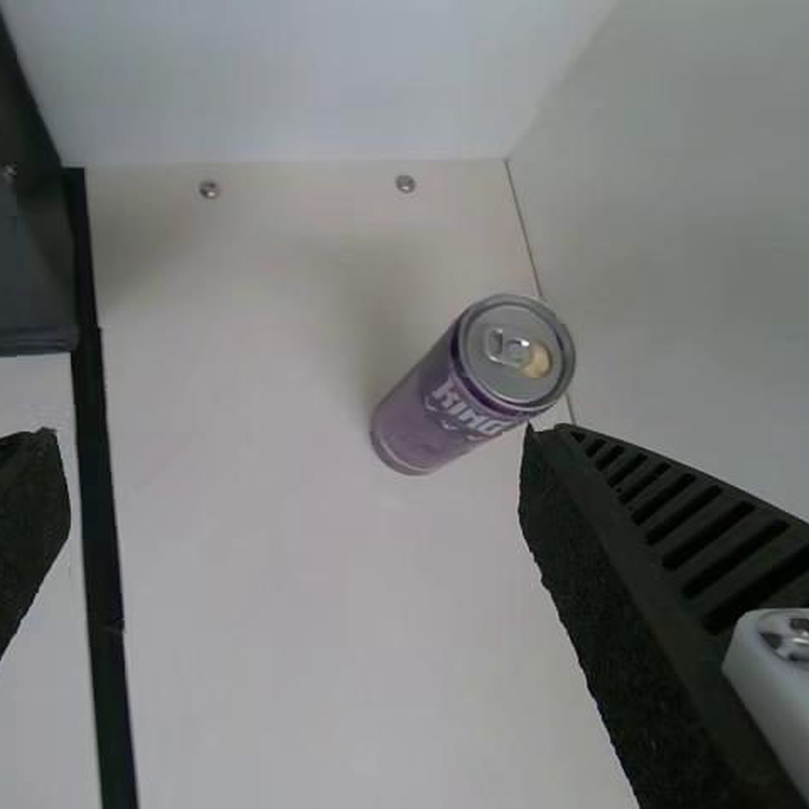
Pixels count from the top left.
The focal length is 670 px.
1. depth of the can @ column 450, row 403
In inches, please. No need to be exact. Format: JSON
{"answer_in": 12}
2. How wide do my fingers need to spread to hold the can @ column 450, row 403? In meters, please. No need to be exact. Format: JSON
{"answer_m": 0.05}
